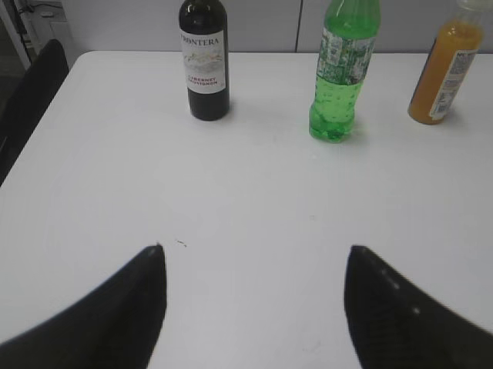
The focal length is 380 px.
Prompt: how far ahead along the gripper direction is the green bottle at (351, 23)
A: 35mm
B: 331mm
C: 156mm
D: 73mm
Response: B

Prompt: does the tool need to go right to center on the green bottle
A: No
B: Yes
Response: B

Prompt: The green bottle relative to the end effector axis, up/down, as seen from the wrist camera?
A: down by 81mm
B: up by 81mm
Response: B

